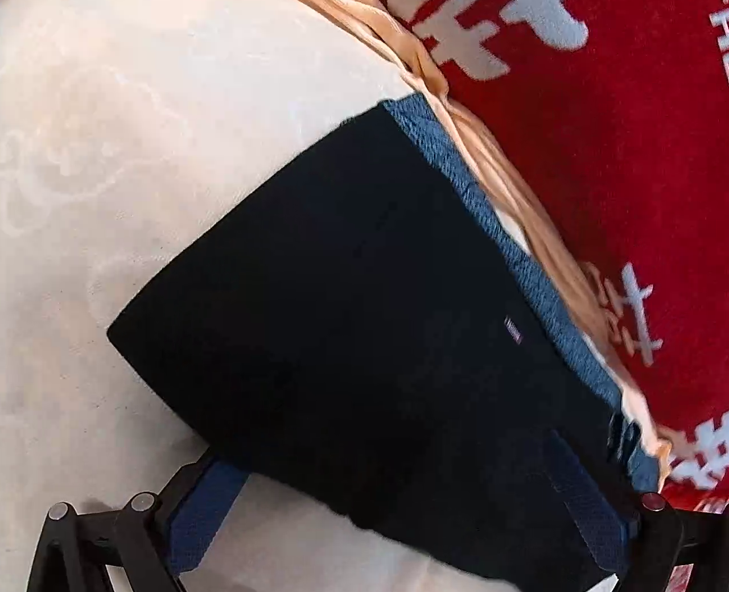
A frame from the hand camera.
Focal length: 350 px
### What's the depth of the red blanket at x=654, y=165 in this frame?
16.4 cm.

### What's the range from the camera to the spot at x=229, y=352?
10.7 cm.

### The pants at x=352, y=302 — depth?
13.2 cm.

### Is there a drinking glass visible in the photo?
No, there is not.

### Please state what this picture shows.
The picture shows a dark piece of folded fabric with a blue edge lying on a cream-coloured surface, with two gripper fingers at the bottom of the view.

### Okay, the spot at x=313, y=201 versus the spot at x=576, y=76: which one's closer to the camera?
The spot at x=313, y=201.

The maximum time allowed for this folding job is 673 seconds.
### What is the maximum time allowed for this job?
673 seconds.

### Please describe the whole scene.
A black textile item with a blue strip along one side rests on pale, faintly patterned fabric. A tan, gathered band of cloth separates the pale area from a red textile with light-coloured markings at the upper right. Two black gripper fingers with blue pads reach in from the lower corners.

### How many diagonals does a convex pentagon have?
A convex pentagon has five diagonals.

